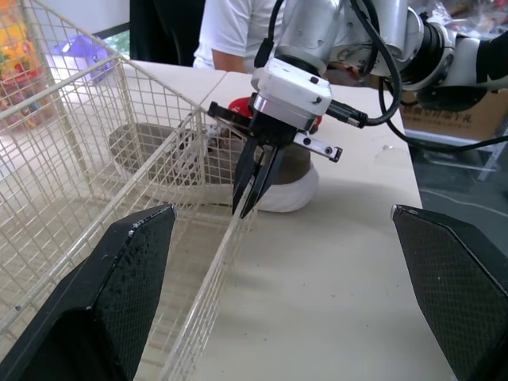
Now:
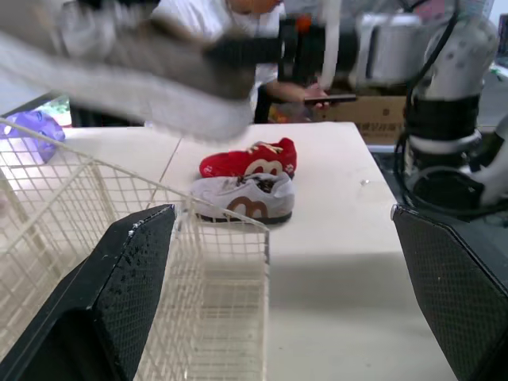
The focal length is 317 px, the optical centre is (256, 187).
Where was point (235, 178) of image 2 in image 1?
hidden
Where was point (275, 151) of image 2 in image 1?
hidden
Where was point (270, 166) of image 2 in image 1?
hidden
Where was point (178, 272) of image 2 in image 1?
[183, 181]
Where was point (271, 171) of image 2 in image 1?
hidden
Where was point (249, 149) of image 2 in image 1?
hidden
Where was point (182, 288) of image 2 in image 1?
[184, 196]
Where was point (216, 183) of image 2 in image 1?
hidden
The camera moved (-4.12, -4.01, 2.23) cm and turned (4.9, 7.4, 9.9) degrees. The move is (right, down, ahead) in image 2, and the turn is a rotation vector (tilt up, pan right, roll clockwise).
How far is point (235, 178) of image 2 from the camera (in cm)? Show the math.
Same point in image 1: hidden, so can't triangulate
Depth ≈ 43.2 cm
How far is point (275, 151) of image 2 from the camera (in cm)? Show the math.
Same point in image 1: hidden, so can't triangulate
Depth ≈ 48.5 cm
